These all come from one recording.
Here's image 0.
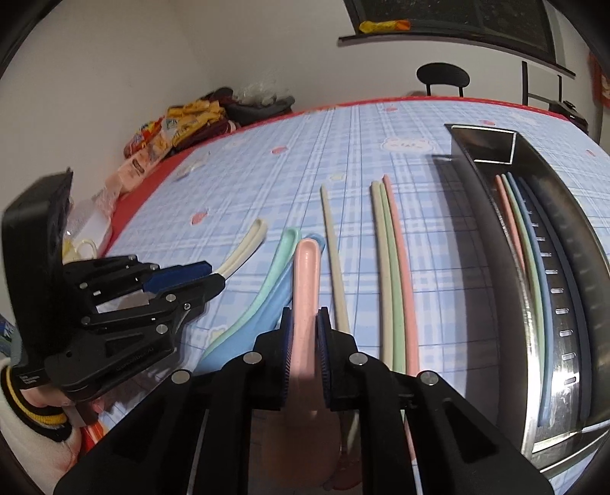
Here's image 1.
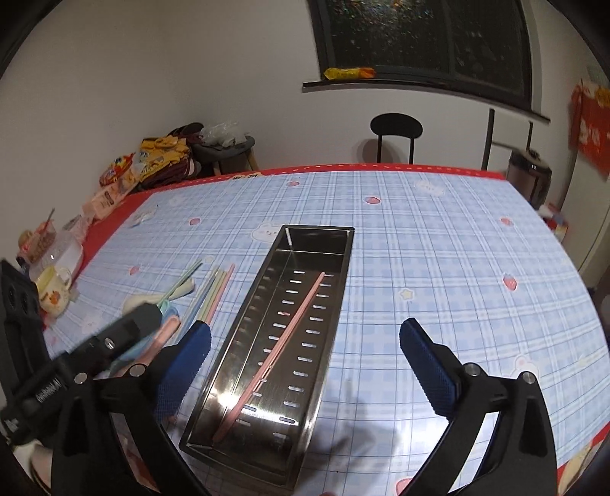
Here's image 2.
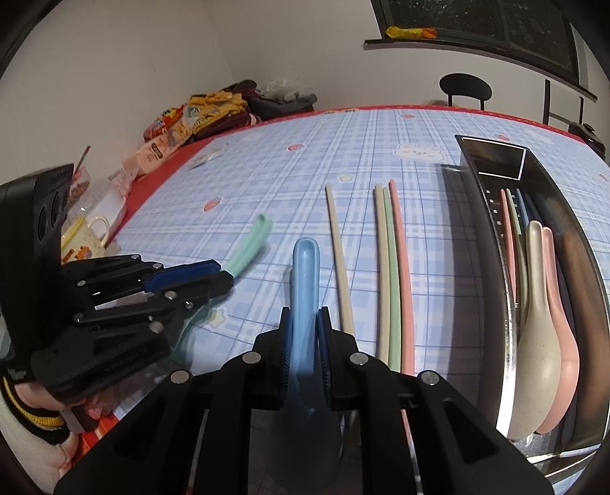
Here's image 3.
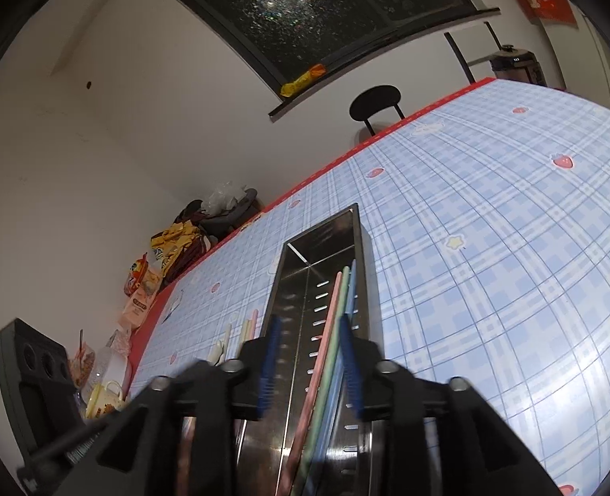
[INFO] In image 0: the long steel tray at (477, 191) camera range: 13.3 cm
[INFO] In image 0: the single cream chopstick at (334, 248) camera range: 17.4 cm
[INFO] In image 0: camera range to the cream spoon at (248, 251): 19.6 cm
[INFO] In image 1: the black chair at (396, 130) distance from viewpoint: 89.8 cm
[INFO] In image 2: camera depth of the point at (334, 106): 107.0 cm
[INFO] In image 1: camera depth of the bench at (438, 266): 27.0 cm
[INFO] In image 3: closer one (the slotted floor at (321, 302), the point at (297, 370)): the point at (297, 370)
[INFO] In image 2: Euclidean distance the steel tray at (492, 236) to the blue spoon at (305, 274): 11.5 cm
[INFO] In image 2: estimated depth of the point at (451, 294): 12.7 cm
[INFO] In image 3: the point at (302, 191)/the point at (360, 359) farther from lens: the point at (302, 191)
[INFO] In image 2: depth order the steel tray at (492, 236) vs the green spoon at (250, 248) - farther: the green spoon
